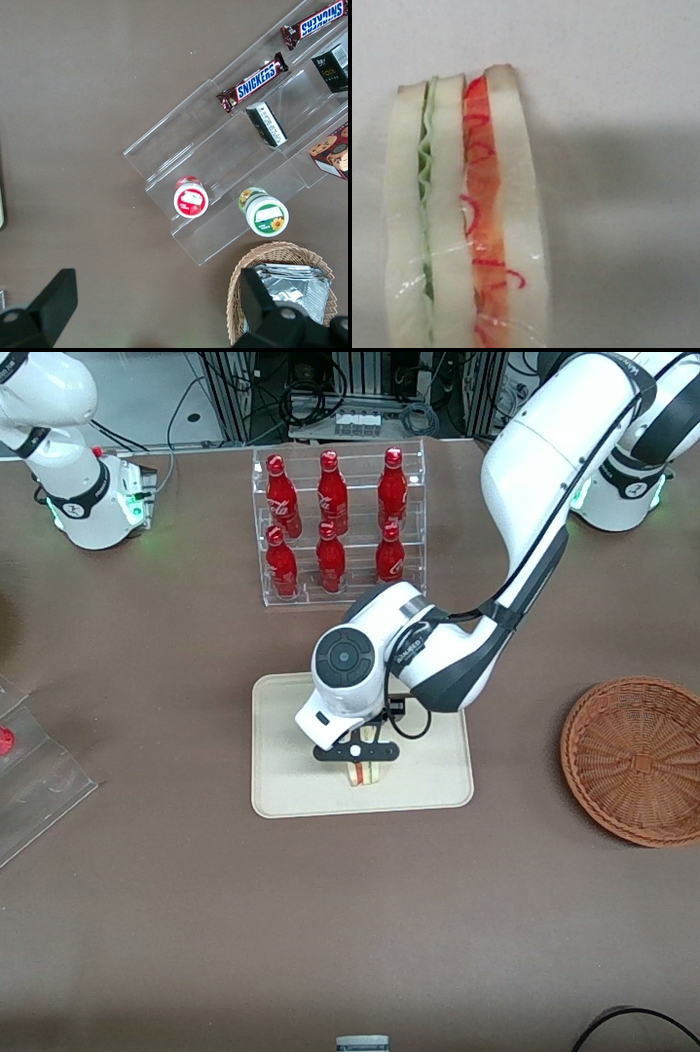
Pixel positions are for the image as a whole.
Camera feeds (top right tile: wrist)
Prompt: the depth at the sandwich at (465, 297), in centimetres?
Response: The depth of the sandwich at (465, 297) is 14.3 centimetres.

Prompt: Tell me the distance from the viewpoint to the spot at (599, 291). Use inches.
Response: Measured from the camera, the spot at (599, 291) is 8.6 inches away.

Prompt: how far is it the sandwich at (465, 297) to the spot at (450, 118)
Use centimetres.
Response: Measured point to point, the sandwich at (465, 297) and the spot at (450, 118) are 6.8 centimetres apart.

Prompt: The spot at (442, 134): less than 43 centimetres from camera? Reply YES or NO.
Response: YES

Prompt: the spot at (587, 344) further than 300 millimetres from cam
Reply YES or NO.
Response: NO

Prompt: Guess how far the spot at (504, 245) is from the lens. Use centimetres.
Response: Looking through the camera, the spot at (504, 245) is about 15.2 centimetres away.

